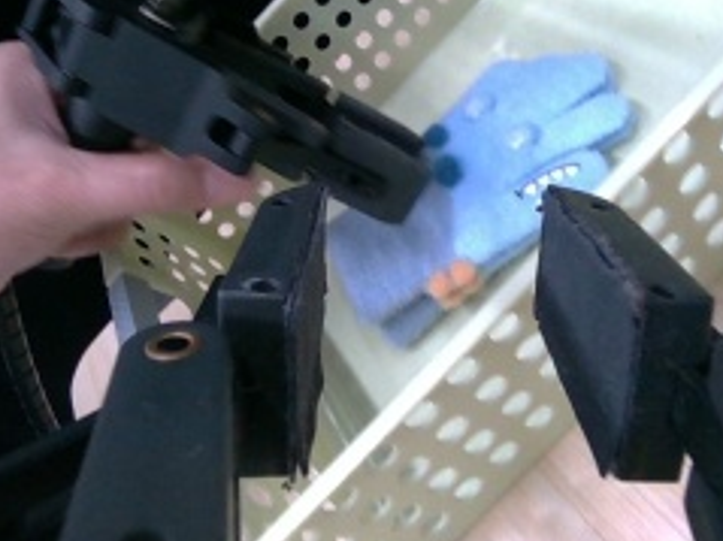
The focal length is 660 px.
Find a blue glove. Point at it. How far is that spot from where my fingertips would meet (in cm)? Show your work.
Where the fingertips would meet: pixel (420, 225), depth: about 11.2 cm
Blue glove: pixel (518, 140), depth: about 25.6 cm
Ahead = object depth - fingertip depth = 25.6 - 11.2 = 14.4 cm
Right of the fingertips: about 5.0 cm
Down from the fingertips: about -2.5 cm
Straight-line distance = sqrt(ahead^2 + right^2 + down^2) = sqrt(14.4^2 + 5.0^2 + (-2.5)^2) = 15.4 cm
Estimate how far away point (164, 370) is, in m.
0.066
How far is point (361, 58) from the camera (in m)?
0.330
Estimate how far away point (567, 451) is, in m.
0.204
